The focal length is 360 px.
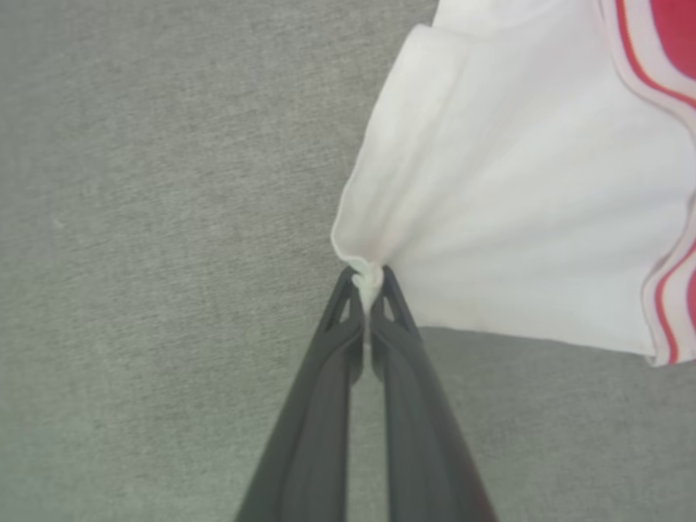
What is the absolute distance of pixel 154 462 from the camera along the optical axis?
146 millimetres

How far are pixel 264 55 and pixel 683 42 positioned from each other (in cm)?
16.3

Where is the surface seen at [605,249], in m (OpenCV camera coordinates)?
(0.091, -0.004, 0.117)

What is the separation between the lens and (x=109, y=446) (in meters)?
0.149

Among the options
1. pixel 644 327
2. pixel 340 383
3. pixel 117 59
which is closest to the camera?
pixel 340 383

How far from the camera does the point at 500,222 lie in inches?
4.71

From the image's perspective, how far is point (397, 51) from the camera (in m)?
0.133

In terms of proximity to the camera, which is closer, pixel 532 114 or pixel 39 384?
pixel 532 114

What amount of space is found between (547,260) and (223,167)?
0.126m

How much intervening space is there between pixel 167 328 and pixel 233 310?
0.091ft

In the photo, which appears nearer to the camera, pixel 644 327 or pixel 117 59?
pixel 644 327

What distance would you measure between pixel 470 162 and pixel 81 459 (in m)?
0.193

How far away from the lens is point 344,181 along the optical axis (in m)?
0.134

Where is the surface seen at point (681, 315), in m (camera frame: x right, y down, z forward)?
(0.120, 0.020, 0.115)

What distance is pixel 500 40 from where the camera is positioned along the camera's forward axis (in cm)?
12.0

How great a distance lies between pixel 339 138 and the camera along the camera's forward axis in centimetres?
13.5

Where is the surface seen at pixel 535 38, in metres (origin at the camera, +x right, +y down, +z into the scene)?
(0.068, -0.082, 0.120)

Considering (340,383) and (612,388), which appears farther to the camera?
(612,388)

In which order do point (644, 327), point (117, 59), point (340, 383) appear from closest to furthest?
point (340, 383) < point (644, 327) < point (117, 59)

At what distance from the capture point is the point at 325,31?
5.44 inches

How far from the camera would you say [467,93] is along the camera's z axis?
11.8cm

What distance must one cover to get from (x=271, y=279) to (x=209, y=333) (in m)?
0.032

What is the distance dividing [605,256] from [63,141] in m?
0.219
